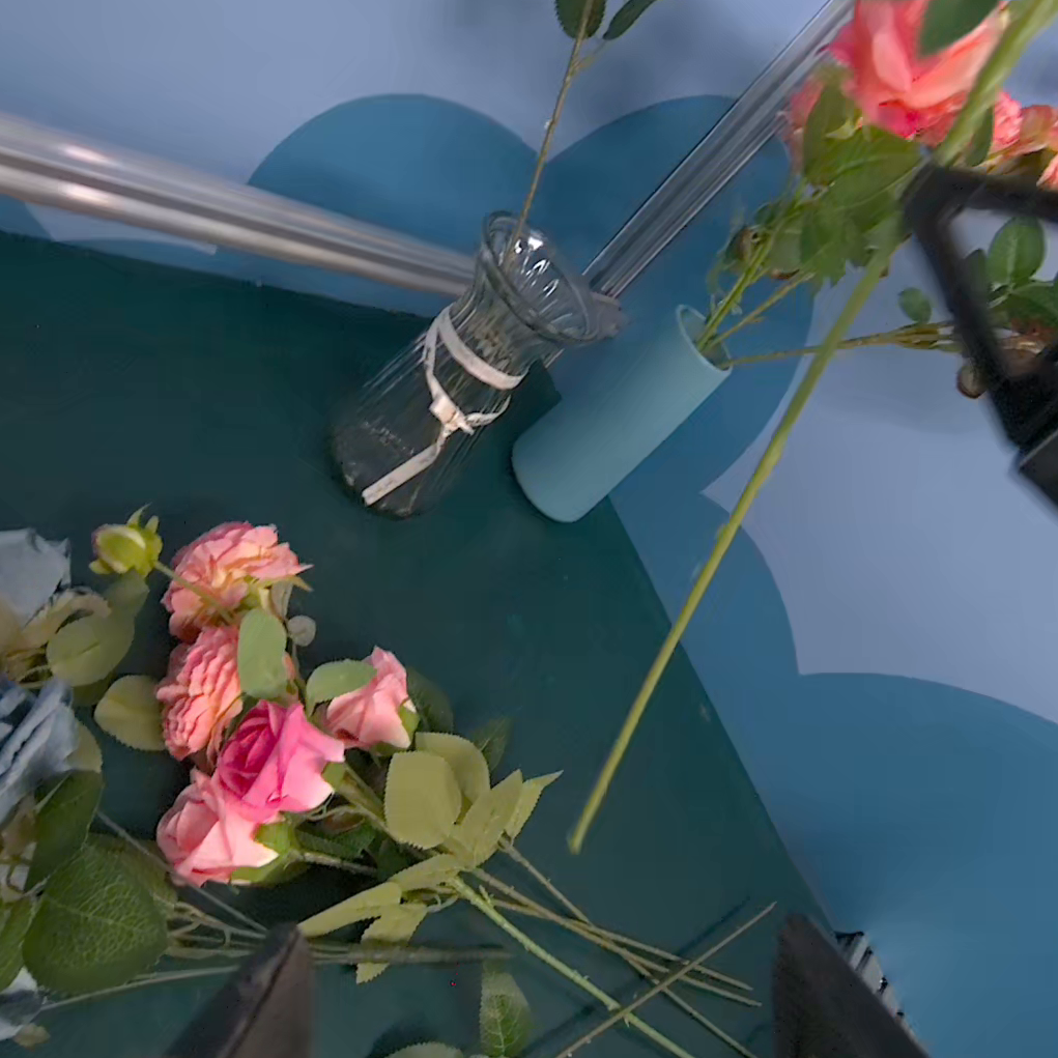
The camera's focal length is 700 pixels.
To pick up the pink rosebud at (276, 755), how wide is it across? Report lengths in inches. approximately 2.1 in
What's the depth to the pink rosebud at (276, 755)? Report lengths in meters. approximately 0.327 m
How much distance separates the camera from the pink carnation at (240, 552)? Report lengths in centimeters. approximately 37.6 cm
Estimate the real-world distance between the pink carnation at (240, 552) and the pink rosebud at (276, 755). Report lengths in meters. approximately 0.107 m
